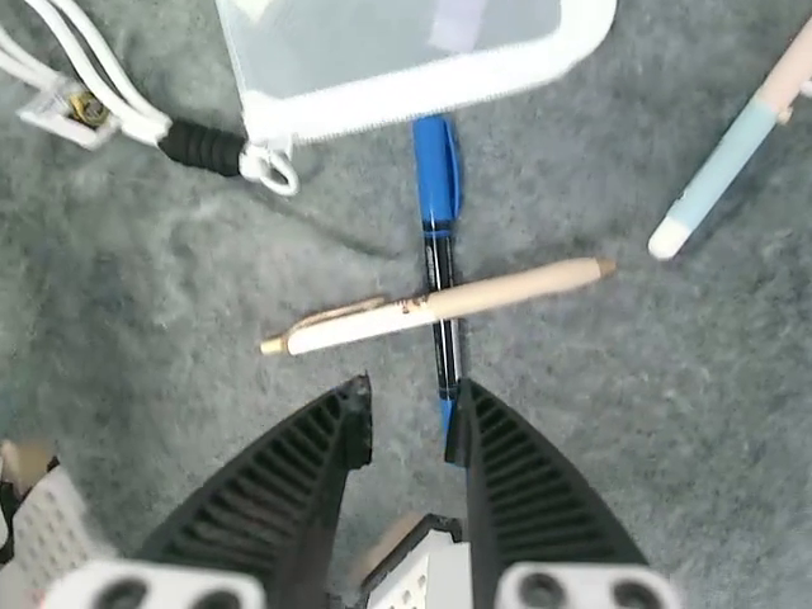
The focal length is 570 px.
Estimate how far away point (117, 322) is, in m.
0.25
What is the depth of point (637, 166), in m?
0.22
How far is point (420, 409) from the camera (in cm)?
25.0
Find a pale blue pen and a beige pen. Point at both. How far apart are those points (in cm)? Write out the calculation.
Pale blue pen: pixel (730, 159), depth ≈ 20.8 cm
Beige pen: pixel (438, 305), depth ≈ 21.9 cm
Difference across the image ≈ 11.8 cm
Depth difference = 21.9 - 20.8 = 1.1 cm
Distance = √(difference across the image² + depth difference²) = √(11.8² + 1.1²) = 11.9 cm
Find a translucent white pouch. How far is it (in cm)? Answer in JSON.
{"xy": [393, 51], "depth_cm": 21.5}
